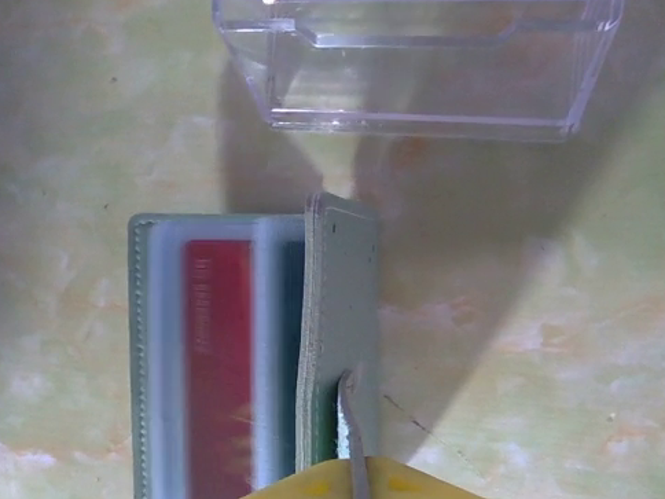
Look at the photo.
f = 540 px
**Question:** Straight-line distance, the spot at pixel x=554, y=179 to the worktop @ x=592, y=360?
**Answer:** about 0.060 meters

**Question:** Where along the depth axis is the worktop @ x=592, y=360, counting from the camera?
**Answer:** about 0.169 meters

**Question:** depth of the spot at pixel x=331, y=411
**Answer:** about 0.136 meters

